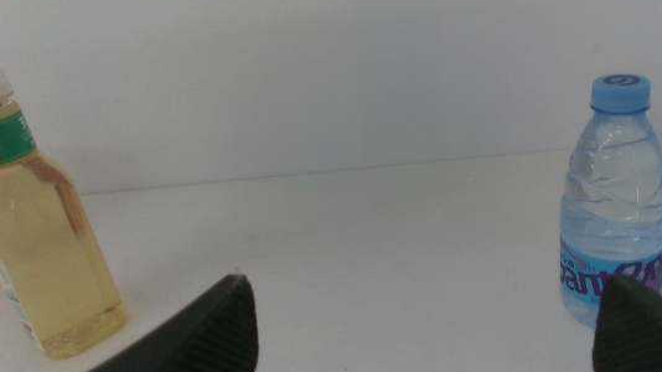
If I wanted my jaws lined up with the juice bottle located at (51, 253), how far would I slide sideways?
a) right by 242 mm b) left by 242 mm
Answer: b)
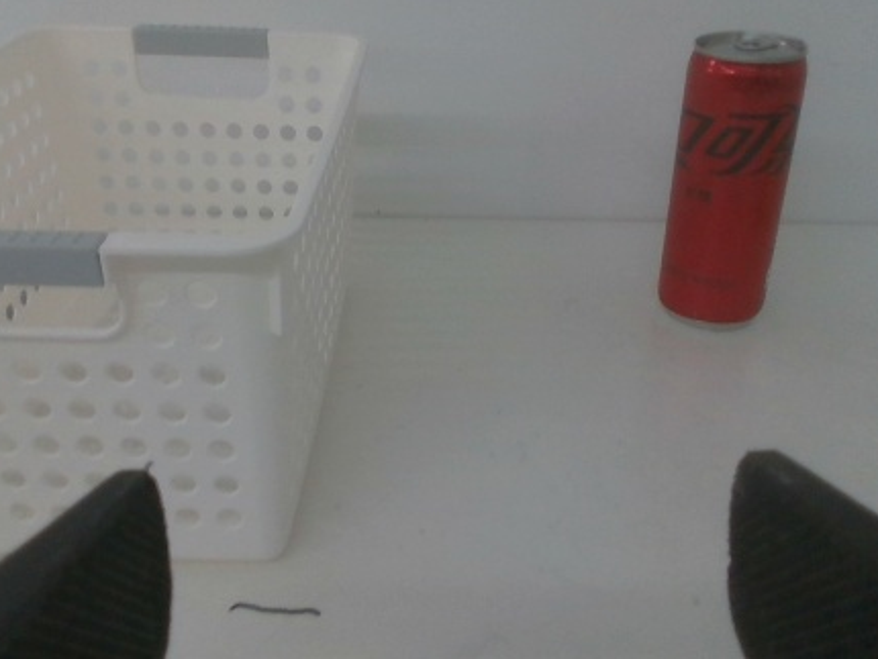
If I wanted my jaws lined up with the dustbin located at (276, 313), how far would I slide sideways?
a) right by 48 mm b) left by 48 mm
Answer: b)
